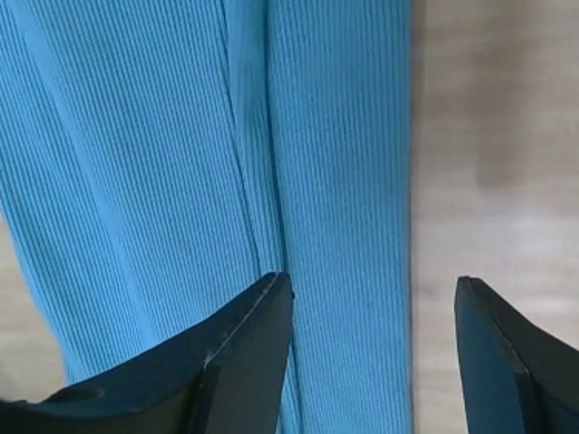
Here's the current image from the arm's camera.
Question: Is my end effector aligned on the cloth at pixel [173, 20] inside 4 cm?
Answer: no

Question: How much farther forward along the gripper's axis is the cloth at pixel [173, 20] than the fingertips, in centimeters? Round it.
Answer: 7

